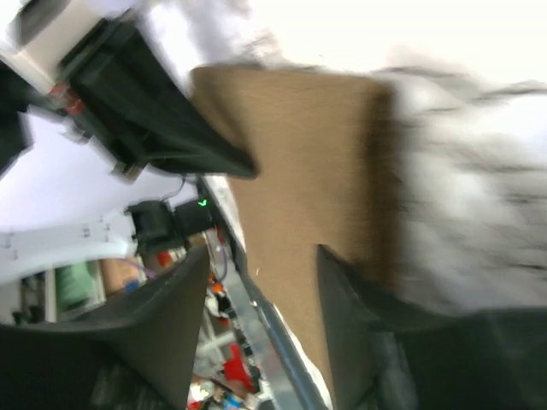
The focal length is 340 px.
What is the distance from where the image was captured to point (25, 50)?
7.09 inches

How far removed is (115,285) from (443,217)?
2817 millimetres

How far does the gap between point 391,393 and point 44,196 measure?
0.886 m

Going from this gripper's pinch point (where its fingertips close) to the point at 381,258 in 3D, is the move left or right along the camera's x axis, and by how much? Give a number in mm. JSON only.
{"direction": "right", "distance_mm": 49}

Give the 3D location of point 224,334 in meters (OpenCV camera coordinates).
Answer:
(-0.338, 0.836, 2.190)

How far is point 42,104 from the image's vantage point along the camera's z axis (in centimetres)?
23.8

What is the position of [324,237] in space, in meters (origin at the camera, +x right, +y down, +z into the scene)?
(0.025, 0.016, 0.175)

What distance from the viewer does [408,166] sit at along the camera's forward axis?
0.348 feet

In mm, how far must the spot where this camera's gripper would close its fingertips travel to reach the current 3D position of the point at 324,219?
38

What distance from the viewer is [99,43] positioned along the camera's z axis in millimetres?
196

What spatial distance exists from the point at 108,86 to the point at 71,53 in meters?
0.031

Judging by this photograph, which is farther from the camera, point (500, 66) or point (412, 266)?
point (412, 266)

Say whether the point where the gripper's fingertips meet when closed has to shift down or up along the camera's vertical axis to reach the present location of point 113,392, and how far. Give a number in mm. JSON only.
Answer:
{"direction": "down", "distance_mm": 17}

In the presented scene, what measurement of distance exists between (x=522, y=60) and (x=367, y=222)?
0.076 meters

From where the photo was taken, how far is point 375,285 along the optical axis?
0.313 feet

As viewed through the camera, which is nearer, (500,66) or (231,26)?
(500,66)

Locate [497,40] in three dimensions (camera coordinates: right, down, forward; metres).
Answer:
(0.046, -0.034, 0.069)

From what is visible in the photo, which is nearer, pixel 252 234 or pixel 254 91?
pixel 254 91

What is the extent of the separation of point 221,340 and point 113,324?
2266mm

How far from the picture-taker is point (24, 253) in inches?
17.14

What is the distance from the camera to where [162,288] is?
0.094 metres

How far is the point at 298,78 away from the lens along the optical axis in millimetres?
141

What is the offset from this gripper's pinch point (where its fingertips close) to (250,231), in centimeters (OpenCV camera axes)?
(-1.9, 0.6, 19.1)

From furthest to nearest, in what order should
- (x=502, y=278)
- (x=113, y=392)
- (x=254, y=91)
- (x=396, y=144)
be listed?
(x=254, y=91)
(x=396, y=144)
(x=502, y=278)
(x=113, y=392)

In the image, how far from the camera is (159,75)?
0.708 ft

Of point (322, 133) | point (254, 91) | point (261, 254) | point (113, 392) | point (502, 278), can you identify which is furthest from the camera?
point (261, 254)

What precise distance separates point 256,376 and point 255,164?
96.9 cm
